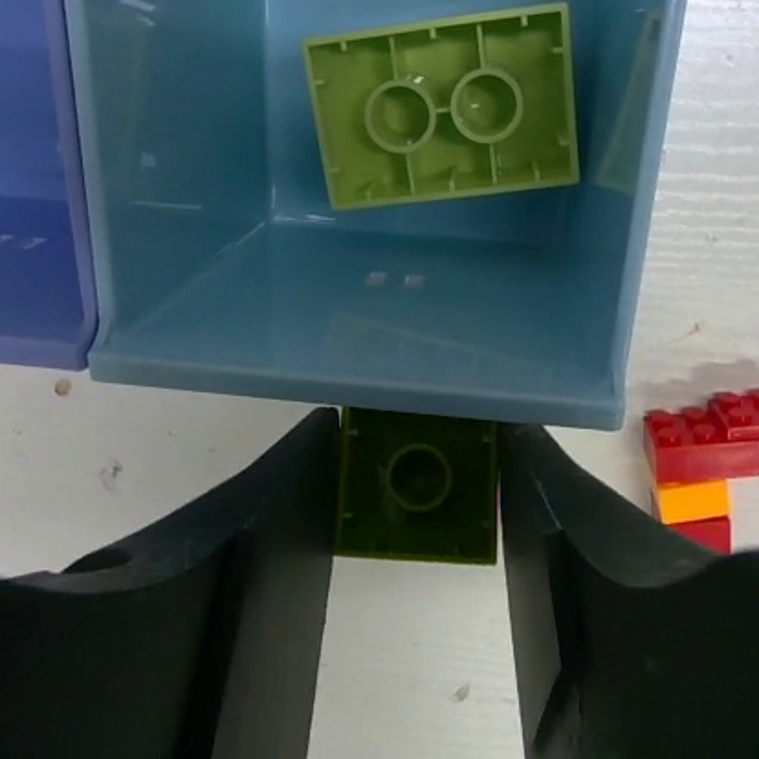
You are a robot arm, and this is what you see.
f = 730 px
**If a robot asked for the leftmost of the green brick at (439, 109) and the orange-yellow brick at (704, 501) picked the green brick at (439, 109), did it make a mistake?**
No.

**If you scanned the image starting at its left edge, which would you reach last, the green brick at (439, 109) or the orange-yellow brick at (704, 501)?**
The orange-yellow brick.

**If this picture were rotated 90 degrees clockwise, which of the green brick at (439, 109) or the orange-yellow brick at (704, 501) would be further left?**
The orange-yellow brick.

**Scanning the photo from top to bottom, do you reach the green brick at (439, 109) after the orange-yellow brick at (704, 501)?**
No.

